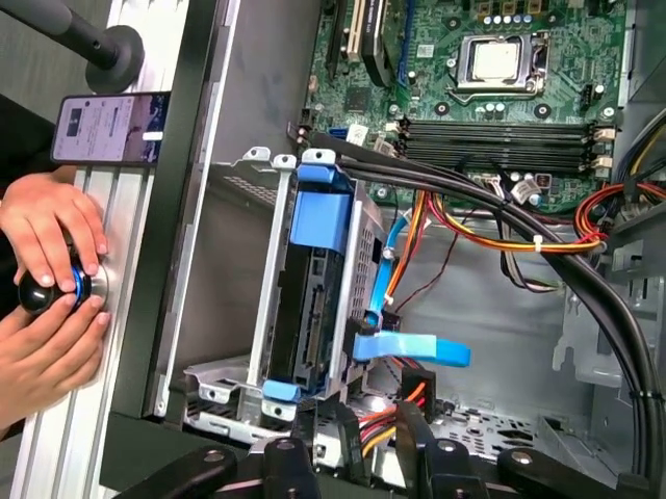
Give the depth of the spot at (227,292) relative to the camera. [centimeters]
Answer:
28.6 cm from the camera.
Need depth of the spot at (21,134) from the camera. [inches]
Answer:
About 22.2 in from the camera.
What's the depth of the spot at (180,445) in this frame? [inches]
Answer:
7.4 in.
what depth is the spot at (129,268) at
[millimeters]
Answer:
It's 426 mm away.
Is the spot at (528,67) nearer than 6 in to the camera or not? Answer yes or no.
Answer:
No.
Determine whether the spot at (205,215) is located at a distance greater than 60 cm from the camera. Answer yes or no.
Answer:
No.
